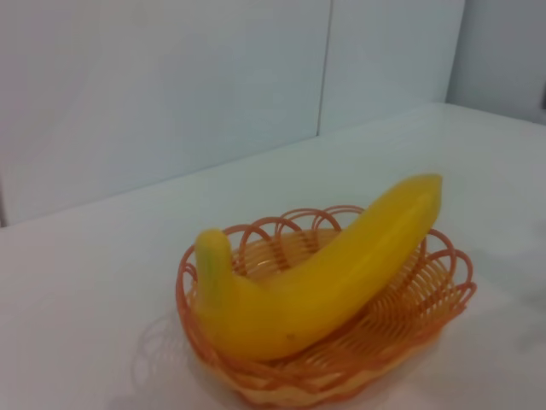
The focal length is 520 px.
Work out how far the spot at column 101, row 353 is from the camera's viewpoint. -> 278 millimetres
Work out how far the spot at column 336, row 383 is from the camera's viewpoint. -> 220 millimetres
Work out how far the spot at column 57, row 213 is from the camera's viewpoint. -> 422 millimetres
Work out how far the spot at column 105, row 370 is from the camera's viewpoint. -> 267 millimetres
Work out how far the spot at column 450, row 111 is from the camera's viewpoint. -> 820 millimetres
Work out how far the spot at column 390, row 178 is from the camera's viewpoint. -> 540 millimetres
